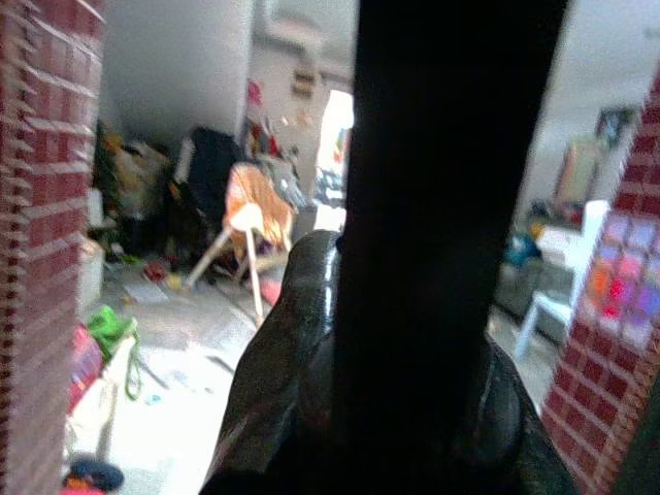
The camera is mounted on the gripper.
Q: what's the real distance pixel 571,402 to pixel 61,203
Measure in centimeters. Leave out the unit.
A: 84.8
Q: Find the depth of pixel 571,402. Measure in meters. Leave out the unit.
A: 0.738
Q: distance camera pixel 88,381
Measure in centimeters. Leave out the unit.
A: 89.4
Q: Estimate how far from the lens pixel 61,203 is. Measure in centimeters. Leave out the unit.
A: 51.6
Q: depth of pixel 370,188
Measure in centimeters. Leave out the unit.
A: 5.3
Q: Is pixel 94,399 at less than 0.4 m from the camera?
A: no
